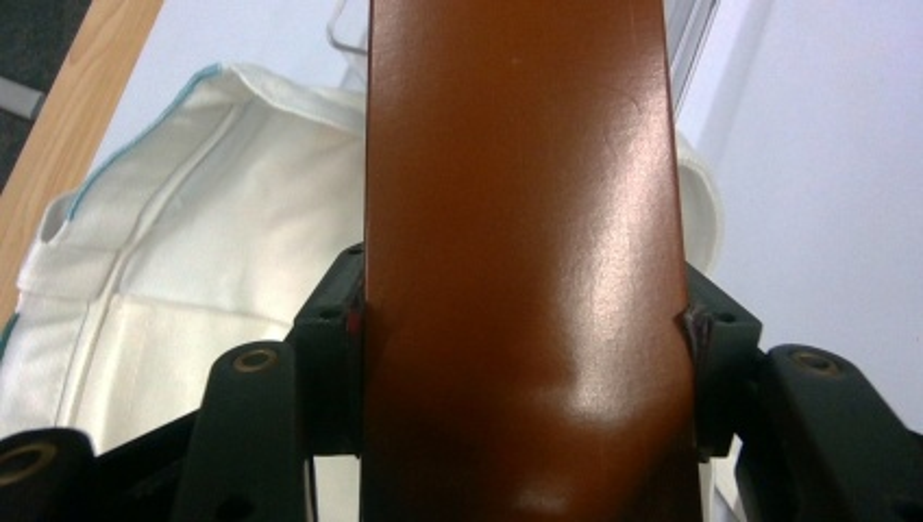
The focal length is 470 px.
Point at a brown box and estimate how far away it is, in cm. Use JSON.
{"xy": [523, 238], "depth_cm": 8.3}
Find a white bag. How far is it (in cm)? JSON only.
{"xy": [186, 262], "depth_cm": 23.8}
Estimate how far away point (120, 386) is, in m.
0.216
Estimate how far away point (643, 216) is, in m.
0.083
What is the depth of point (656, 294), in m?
0.081
